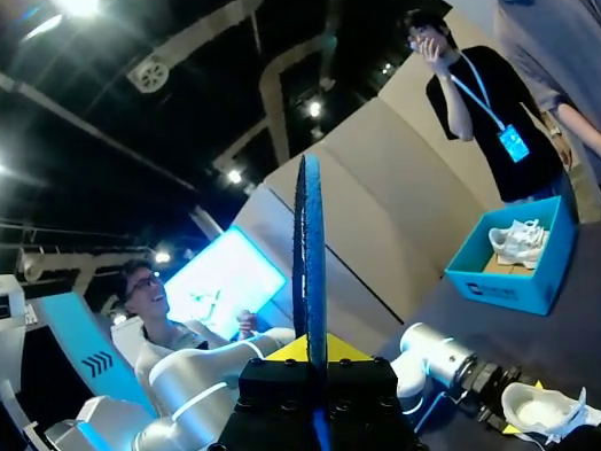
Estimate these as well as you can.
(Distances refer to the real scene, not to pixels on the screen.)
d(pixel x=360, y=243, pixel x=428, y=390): 57.5in.
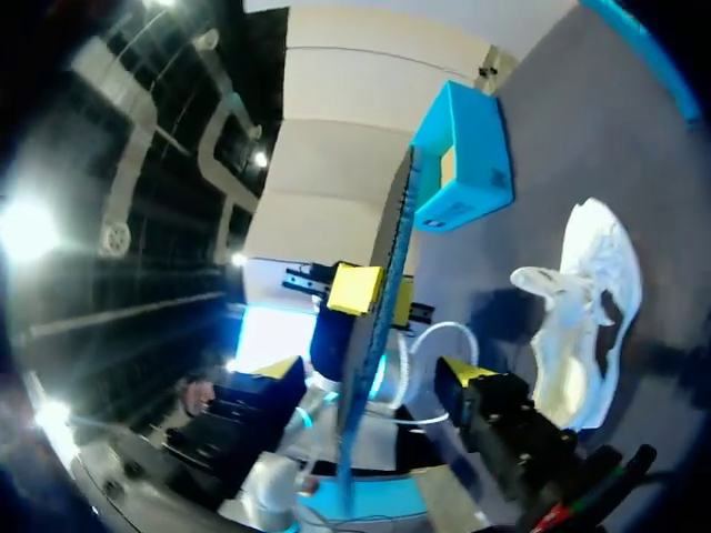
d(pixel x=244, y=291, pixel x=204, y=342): 141.9in.
